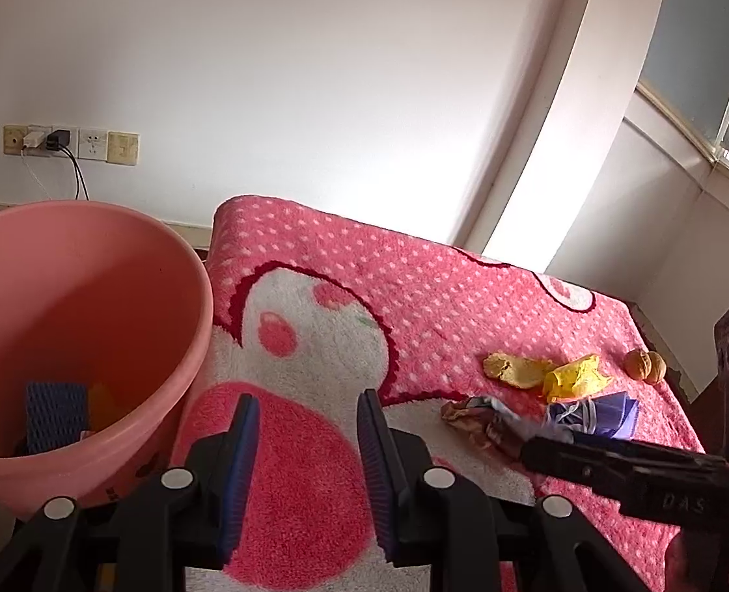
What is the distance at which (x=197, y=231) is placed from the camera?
104.4 centimetres

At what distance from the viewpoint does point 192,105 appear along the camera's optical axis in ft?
2.70

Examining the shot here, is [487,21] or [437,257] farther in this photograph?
[487,21]

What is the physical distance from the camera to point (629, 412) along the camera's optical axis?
0.796ft

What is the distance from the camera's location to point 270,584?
0.434 ft

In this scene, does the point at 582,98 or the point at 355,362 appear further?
the point at 582,98

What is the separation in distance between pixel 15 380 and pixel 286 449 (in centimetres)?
26.4

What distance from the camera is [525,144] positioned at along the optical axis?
0.98 m

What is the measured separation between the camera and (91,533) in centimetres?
5.5

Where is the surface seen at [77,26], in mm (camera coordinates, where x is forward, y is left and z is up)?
(600, 644, 653)

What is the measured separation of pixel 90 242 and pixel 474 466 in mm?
313

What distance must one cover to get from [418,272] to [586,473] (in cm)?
24.6

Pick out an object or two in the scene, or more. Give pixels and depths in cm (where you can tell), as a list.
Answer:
- blue foam net sleeve (55, 416)
- small orange scrap (104, 403): 29.0 cm
- white wall (241, 35): 74.2 cm
- brown walnut (644, 367): 36.0 cm
- round pink plastic bin (45, 289): 24.7 cm

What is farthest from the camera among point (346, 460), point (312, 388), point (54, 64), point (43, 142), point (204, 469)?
point (43, 142)

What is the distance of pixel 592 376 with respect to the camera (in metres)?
0.29

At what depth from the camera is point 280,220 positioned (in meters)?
0.34

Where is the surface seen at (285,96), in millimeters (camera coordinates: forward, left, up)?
(864, 176, 480)

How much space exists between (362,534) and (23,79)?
1175 millimetres
